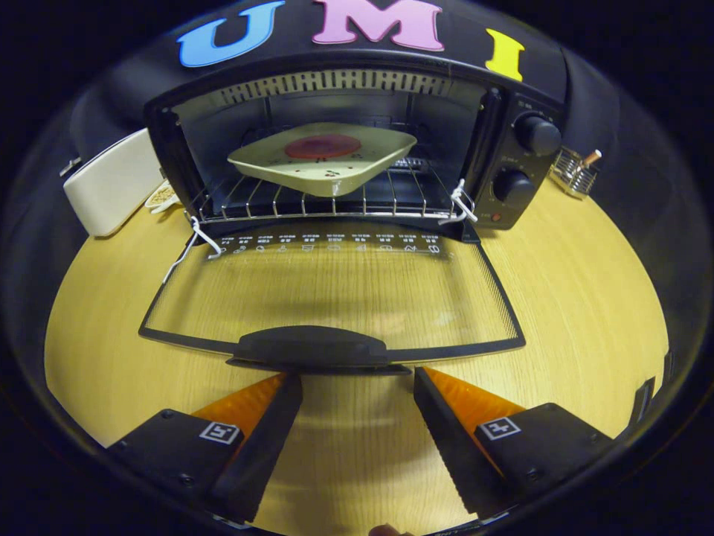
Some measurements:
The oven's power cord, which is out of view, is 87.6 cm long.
What depth would a depth sensor at the camera report for the toaster oven located at x=512, y=170 in centimeters? Tell me briefly.

Close to 15.7 cm.

If I'm looking through this camera, how far away is the point at x=392, y=368 in centimeters? Tell me briefly.

Roughly 15.1 cm.

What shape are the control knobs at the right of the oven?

Round

What's the camera's distance to the point at x=541, y=376 in centimeters? Tell me briefly.

That's 13.6 cm.

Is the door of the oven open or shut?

The oven door is open, folded down towards the table.

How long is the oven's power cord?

87.6 cm

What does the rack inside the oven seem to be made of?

Metal wire

